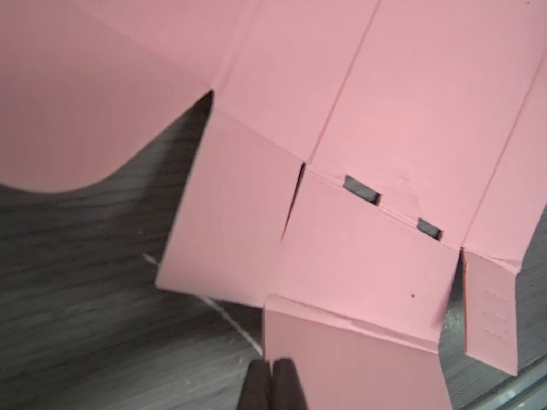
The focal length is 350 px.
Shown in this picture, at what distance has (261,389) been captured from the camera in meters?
0.083

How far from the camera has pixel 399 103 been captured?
127 mm

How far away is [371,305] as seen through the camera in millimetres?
139

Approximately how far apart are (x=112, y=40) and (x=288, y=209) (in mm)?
66

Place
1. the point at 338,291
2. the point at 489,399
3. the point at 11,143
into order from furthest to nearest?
the point at 489,399
the point at 338,291
the point at 11,143

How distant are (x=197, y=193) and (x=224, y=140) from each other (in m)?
0.016

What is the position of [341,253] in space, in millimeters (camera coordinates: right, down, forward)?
(24, 16, 127)

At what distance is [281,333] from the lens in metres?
0.112

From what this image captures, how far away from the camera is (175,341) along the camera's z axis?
11.1cm

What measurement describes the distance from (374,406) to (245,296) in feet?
0.172

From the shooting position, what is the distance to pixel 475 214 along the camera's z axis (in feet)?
0.535

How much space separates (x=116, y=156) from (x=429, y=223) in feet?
0.401

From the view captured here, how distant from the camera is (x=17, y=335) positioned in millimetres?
89

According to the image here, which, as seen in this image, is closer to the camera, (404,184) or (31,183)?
(31,183)

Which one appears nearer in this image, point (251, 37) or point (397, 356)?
point (251, 37)

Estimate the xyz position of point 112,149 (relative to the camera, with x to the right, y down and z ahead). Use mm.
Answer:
(-40, -13, 87)

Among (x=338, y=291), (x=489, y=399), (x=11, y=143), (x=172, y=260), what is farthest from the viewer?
(x=489, y=399)

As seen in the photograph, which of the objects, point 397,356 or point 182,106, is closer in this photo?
point 182,106

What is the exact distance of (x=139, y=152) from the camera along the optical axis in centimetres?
9.0

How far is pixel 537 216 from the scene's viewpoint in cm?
19.3

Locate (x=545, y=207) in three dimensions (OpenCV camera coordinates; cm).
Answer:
(15.3, 0.1, 20.4)

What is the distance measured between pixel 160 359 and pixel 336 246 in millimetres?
66

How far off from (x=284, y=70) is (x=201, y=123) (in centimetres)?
2.8
